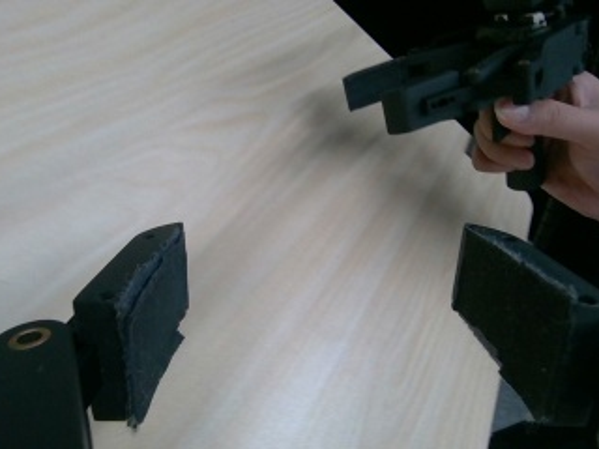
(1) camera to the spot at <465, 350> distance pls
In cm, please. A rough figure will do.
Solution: It's roughly 27 cm from the lens.
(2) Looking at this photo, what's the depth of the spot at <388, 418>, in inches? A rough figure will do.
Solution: Around 8 in.
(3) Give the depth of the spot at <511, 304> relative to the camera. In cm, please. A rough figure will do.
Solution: The camera is 8 cm from the spot at <511, 304>.
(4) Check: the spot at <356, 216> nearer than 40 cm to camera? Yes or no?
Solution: yes
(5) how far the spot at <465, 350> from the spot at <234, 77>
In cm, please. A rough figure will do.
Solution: I'd say 24 cm.
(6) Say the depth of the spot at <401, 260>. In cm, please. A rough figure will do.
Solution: The spot at <401, 260> sits about 28 cm away.
